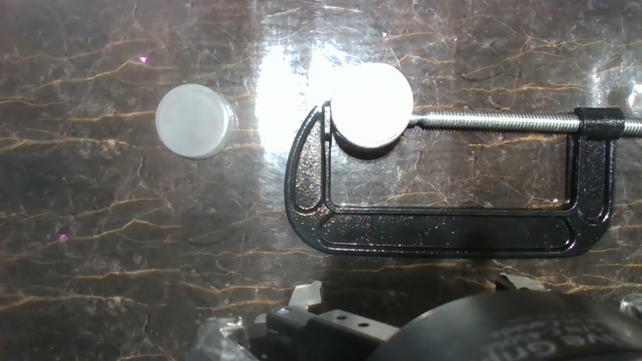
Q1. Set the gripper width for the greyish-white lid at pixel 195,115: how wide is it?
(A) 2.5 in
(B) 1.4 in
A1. A

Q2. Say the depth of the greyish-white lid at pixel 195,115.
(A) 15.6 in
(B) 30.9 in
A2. A

